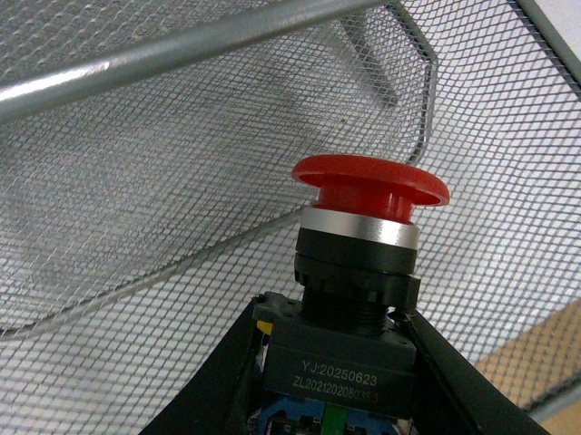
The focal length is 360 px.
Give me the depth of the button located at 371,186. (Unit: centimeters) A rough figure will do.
approximately 8cm
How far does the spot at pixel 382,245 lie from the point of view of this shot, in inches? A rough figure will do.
approximately 3in
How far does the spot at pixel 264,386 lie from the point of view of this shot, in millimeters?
approximately 75mm
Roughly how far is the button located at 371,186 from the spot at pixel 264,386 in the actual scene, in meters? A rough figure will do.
approximately 0.05m
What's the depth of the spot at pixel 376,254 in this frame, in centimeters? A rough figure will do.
approximately 8cm
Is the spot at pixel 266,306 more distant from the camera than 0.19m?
nope
